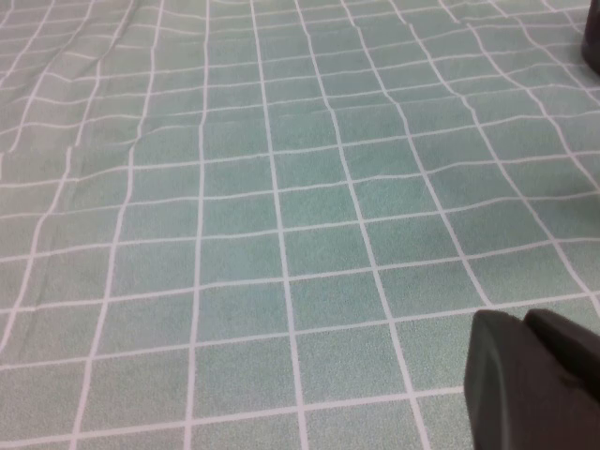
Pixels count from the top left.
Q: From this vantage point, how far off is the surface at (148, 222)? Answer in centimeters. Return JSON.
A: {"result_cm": 33.7}
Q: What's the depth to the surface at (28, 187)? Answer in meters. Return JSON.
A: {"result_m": 0.367}
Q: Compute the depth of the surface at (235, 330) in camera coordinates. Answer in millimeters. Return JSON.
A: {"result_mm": 274}
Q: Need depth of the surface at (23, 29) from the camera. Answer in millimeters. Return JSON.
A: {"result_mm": 566}
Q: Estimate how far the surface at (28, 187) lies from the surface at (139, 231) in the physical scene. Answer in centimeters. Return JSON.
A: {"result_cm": 9.2}
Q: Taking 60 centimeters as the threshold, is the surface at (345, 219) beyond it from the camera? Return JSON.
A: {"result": false}
